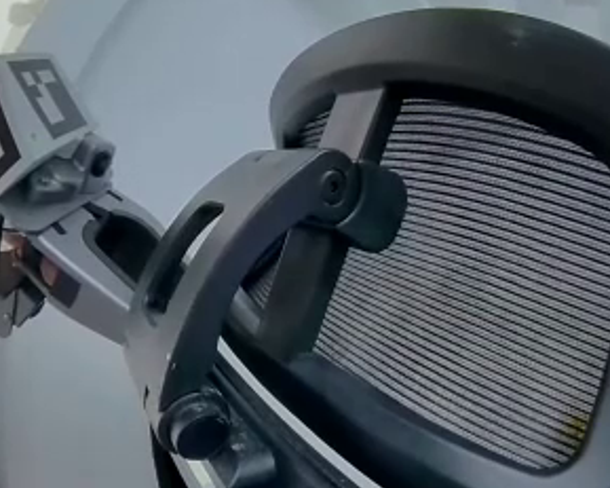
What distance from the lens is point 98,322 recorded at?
17.5cm

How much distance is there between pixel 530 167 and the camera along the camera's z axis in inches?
4.29

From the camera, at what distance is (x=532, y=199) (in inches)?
4.15

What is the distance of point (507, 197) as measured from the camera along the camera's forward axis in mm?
110

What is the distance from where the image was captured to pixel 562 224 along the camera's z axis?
97 mm

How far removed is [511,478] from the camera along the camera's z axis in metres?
0.065

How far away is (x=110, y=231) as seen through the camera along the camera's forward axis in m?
0.235

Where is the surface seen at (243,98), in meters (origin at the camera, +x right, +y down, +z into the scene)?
(-0.125, -0.290, 0.667)

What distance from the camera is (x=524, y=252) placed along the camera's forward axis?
0.331ft

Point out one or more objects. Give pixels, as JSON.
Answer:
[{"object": "mesh", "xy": [488, 307]}]
